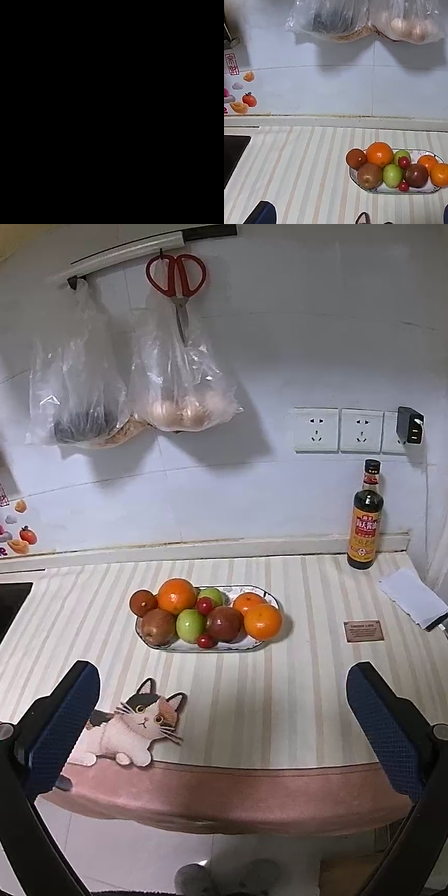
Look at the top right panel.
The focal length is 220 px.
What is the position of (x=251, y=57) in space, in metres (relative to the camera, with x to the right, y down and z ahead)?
(-0.277, -0.181, 0.664)

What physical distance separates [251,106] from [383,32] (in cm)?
54.2

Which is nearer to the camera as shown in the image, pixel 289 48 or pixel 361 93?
pixel 289 48

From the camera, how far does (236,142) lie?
0.746 metres

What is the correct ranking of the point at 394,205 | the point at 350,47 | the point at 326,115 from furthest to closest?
the point at 326,115
the point at 350,47
the point at 394,205

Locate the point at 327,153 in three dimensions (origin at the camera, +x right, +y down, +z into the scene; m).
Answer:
(-0.026, 0.128, 0.672)

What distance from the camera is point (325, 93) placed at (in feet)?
2.335

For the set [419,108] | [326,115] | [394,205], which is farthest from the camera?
[326,115]

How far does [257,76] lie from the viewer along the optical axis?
0.704 meters

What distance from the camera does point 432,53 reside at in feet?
1.883

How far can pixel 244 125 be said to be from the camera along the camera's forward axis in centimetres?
81.5

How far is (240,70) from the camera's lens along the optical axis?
69.5 centimetres

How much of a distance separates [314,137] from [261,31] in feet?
1.282

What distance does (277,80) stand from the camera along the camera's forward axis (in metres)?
0.705

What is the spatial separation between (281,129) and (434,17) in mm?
617

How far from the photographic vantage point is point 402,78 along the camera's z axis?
0.640 meters

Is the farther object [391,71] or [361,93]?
[361,93]

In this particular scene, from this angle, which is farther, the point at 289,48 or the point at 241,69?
the point at 241,69

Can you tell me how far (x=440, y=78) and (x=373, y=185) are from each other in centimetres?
38.4

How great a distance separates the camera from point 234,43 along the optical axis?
571 millimetres

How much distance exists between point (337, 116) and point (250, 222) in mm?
671

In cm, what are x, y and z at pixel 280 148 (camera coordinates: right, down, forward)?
(-18.8, 11.8, 70.5)

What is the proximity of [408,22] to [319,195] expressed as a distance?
0.480m
